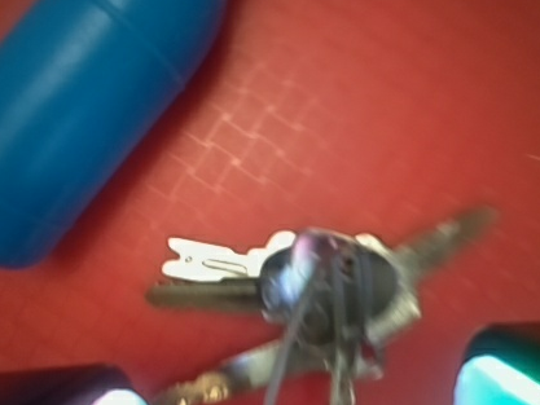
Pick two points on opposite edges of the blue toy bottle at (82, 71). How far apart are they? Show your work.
Actual size ≈ 3.2 cm
Edge pixels: (20, 20), (151, 127)
Size in pixels = √((151 − 20)² + (127 − 20)²) = 169 px
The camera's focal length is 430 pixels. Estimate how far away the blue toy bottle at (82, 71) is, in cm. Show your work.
Depth = focal length × actual size ÷ size in pixels = 430 × 3.2 ÷ 169 = 8.1 cm
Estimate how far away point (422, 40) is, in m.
0.117
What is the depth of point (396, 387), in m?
0.117
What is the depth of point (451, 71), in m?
0.118
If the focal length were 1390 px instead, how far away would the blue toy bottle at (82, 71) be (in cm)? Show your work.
Depth = focal length × actual size ÷ size in pixels = 1390 × 3.2 ÷ 169 = 26.3 cm
